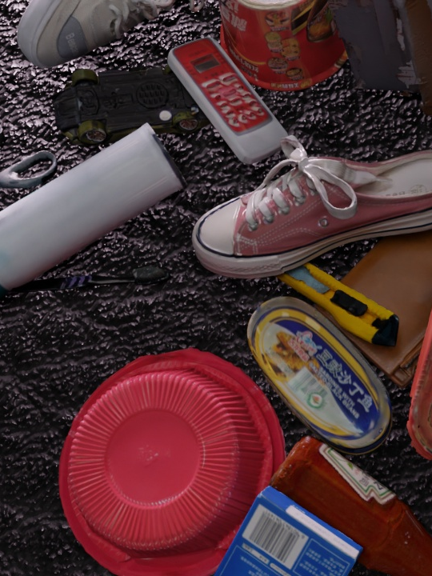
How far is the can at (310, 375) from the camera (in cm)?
60.9
